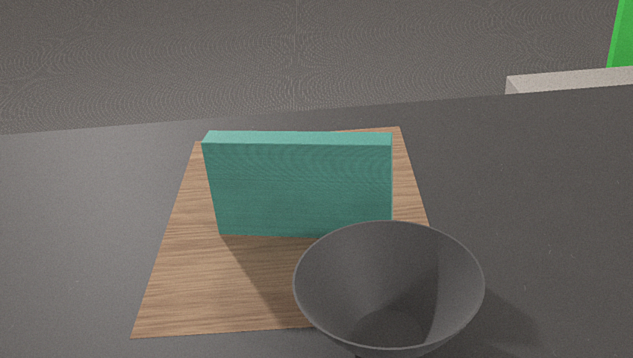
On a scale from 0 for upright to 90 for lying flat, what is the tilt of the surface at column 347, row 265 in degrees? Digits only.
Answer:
34
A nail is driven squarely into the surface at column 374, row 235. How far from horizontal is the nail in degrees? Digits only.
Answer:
29
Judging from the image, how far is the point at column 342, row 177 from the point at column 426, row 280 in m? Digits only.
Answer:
0.152
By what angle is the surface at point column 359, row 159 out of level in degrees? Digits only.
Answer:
90
